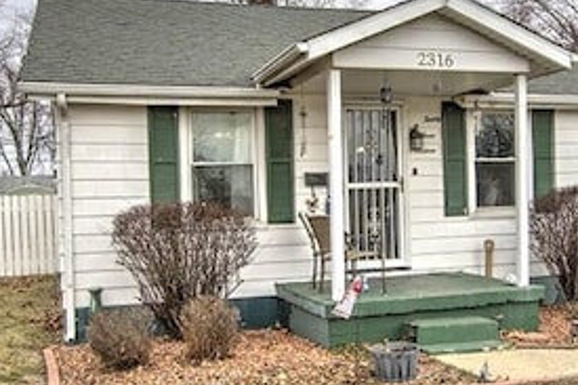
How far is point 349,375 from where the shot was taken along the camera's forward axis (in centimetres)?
590

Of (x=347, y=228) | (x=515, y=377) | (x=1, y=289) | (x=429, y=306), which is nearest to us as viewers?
(x=515, y=377)

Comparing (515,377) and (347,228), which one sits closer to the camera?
(515,377)

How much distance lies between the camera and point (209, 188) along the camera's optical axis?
8.34m

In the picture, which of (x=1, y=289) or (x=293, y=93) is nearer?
(x=293, y=93)

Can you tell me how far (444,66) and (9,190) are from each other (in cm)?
3289

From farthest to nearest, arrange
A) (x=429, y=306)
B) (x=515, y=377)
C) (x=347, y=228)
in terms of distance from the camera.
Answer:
(x=347, y=228)
(x=429, y=306)
(x=515, y=377)

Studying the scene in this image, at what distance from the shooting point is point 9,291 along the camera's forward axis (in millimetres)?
12936

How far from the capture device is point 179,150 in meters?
8.19

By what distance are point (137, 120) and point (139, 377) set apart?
3.03m

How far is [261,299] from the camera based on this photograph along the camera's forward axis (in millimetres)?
8387

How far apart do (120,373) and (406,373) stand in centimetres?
235

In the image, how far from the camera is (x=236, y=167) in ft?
27.6

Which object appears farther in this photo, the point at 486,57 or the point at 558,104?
the point at 558,104

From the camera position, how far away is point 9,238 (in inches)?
591

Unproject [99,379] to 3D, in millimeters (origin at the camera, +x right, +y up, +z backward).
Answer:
(-1491, -1492, -6131)

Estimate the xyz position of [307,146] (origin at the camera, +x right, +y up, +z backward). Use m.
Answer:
(0.23, 0.52, -8.51)

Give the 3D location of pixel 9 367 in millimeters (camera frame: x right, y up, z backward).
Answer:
(-2470, -1559, -6944)

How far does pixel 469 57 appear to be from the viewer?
7511mm

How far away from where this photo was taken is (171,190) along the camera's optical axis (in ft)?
26.6

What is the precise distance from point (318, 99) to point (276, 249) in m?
1.75

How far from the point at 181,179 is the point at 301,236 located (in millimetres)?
1457

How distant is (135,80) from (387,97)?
2621 millimetres
